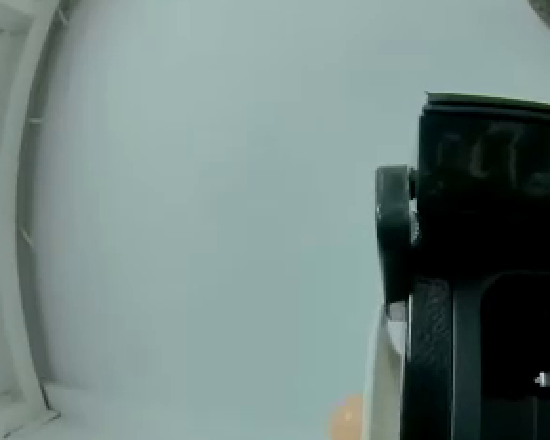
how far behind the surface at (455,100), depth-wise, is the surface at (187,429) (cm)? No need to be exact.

83

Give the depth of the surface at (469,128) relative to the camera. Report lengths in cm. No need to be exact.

9

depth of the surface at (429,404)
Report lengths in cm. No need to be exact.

9

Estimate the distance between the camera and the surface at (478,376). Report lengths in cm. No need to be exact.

9

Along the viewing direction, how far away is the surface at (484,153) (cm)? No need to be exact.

9

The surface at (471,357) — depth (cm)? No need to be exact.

9

